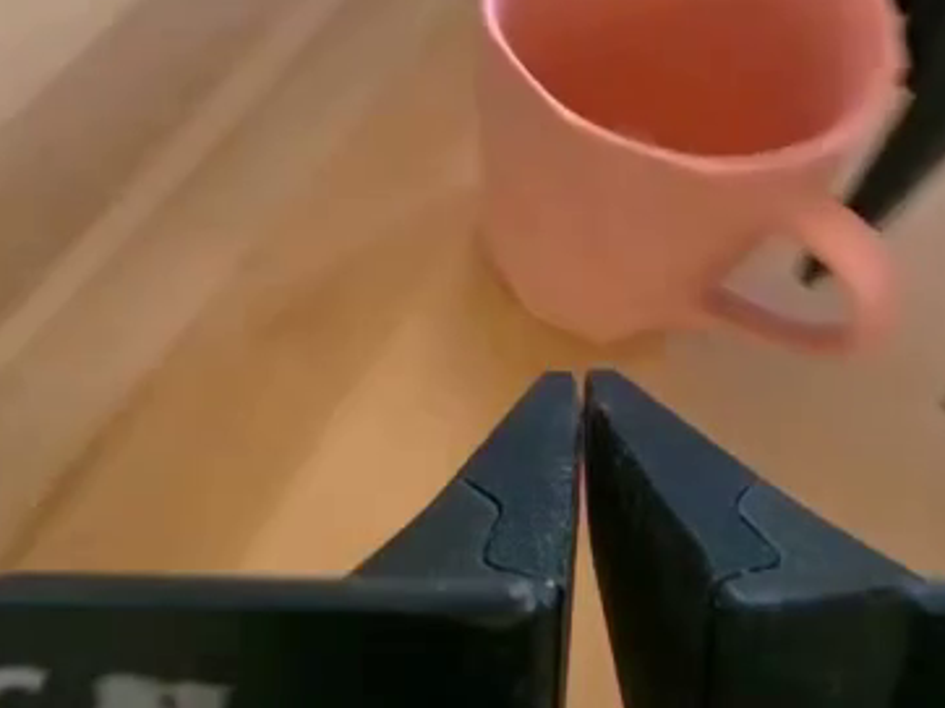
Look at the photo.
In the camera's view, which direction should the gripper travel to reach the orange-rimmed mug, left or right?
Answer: right
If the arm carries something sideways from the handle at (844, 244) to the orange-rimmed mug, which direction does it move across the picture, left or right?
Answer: left
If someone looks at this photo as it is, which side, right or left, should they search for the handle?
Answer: right
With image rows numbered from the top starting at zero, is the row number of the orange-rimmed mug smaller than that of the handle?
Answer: yes
